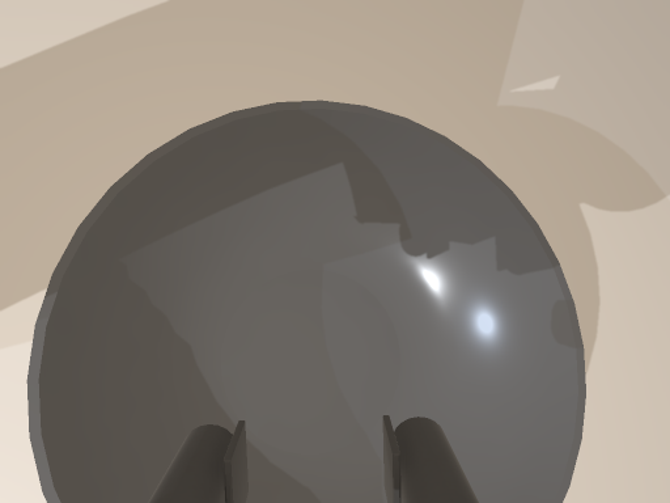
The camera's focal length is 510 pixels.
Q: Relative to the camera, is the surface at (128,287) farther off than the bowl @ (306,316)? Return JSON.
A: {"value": false}
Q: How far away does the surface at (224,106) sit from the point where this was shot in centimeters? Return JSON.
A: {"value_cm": 21.9}
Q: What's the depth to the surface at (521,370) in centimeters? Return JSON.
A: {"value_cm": 19.1}
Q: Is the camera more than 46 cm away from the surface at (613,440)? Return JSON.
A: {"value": false}
